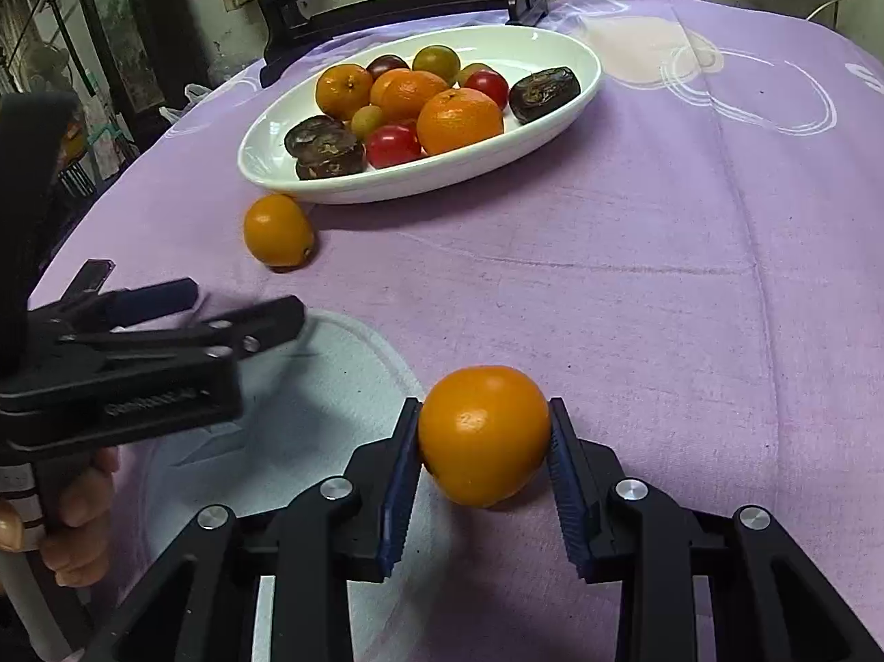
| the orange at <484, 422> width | 3.3 cm |
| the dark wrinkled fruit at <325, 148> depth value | 22.4 cm |
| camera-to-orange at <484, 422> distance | 9.8 cm |
